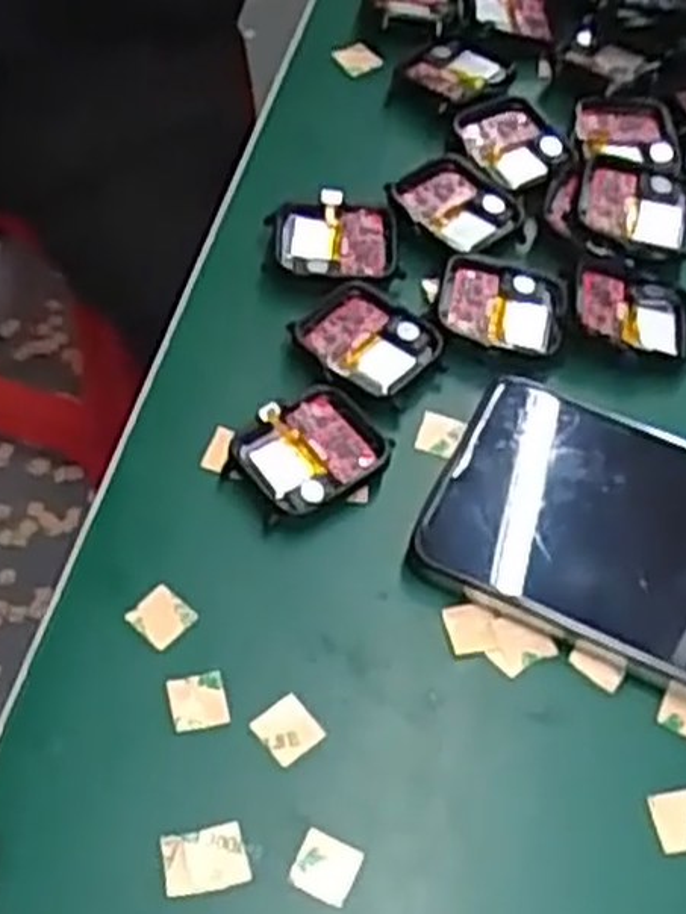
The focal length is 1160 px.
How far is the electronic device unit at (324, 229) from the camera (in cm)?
40.6
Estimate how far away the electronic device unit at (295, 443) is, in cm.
36.2
